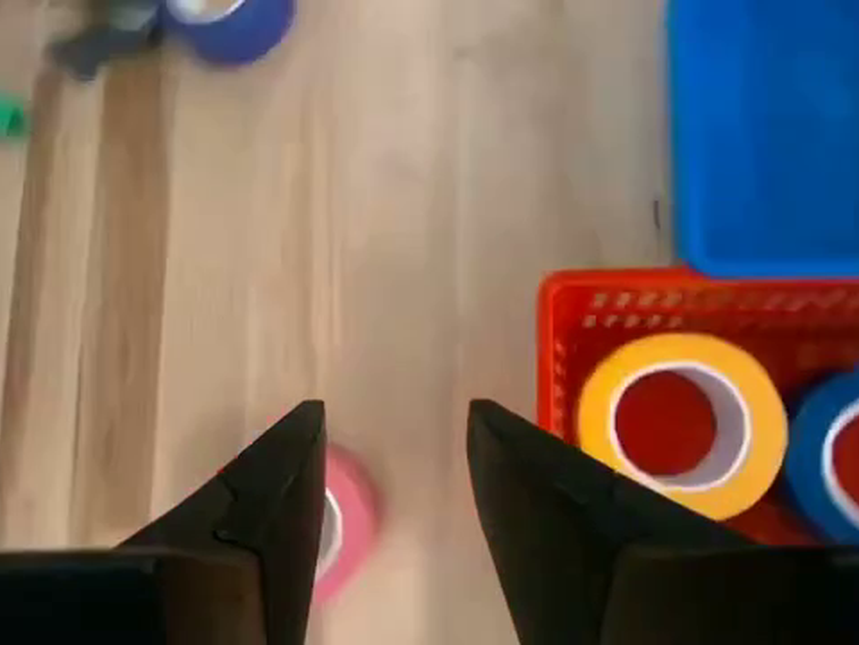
The yellow tape roll seen at <679, 421>: left or right of the hand? Right.
On the wrist camera, does the arm need to shift up or down to be pointed dead at the yellow tape roll seen at <679, 421>? Down.
What's the approach distance from the fingertips to the yellow tape roll seen at <679, 421>? About 3.3 in.
